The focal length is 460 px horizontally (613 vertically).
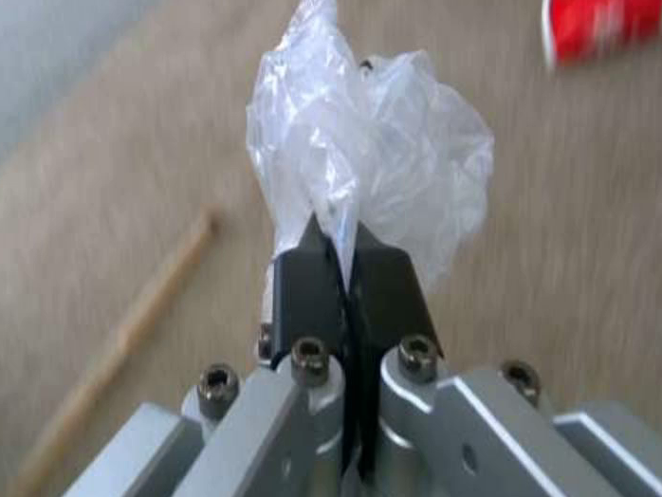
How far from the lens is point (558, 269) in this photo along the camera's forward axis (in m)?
0.303

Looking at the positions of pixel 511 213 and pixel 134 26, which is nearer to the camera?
pixel 511 213

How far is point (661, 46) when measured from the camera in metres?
0.395

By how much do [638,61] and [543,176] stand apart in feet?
0.423

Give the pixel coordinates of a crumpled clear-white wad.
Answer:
[368, 146]

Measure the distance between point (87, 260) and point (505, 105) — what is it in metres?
0.413

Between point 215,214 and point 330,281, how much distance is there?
330 millimetres

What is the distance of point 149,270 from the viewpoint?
40.8cm

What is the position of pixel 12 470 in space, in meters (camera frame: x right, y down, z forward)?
(-0.239, 0.125, 0.320)

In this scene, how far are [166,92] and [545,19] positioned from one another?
465 mm

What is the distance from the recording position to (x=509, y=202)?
344mm

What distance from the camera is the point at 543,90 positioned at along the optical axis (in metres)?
0.405

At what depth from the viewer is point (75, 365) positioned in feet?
1.196

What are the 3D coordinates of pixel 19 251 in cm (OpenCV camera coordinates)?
(-35.9, 0.3, 49.1)

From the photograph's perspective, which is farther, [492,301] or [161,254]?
[161,254]

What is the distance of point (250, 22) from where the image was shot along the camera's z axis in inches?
26.36

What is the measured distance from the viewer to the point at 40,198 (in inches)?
21.55

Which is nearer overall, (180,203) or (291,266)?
(291,266)
